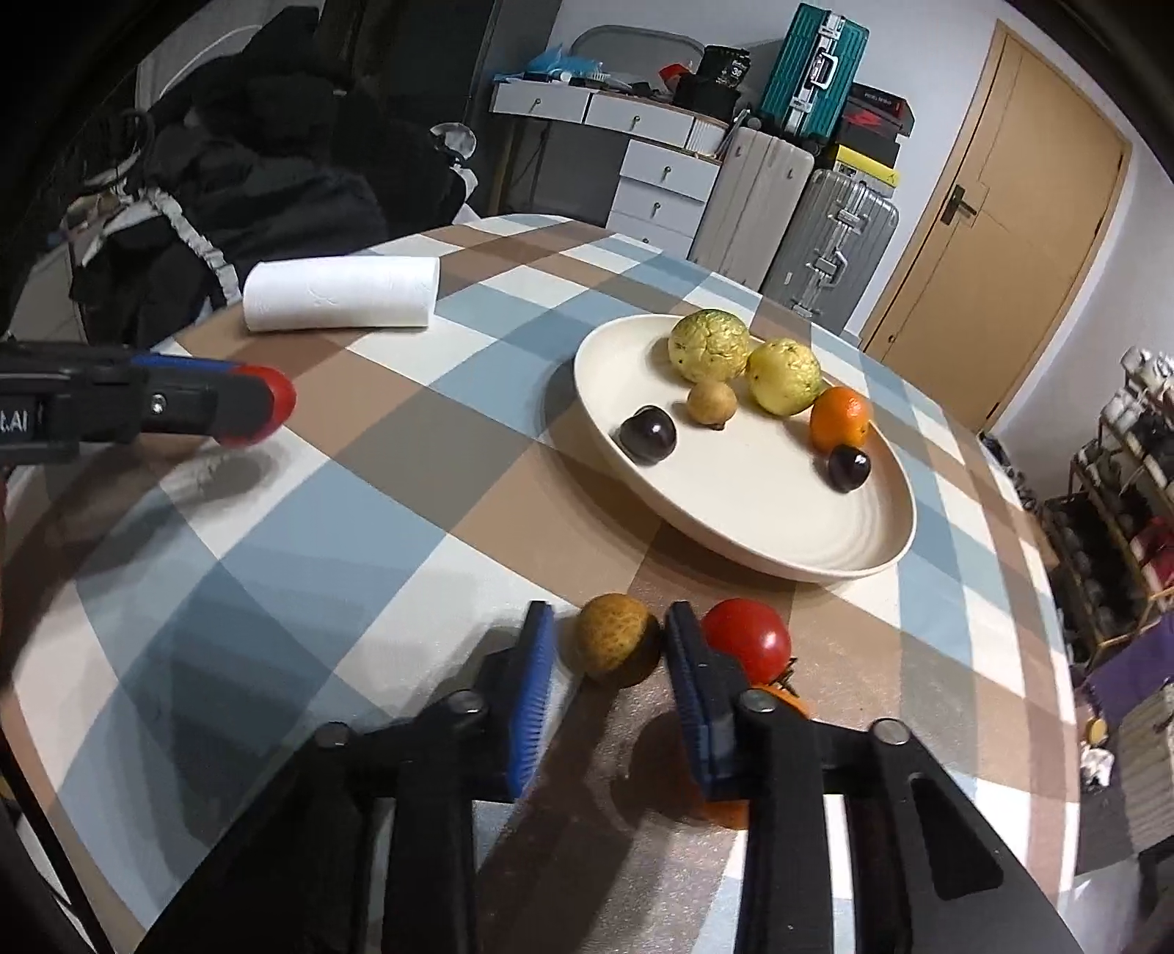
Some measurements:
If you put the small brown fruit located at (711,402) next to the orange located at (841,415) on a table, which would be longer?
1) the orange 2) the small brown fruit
1)
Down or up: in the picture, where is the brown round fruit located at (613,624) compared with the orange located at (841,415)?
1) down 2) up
1)
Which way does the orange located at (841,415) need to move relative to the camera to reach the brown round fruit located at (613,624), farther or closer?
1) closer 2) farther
1)
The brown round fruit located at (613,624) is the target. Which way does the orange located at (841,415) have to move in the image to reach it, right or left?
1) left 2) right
1)
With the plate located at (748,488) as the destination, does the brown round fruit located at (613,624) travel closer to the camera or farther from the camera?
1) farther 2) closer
1)
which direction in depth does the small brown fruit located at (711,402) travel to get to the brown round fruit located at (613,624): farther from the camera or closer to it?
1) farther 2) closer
2)
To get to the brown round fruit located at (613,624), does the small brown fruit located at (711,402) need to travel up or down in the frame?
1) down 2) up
1)
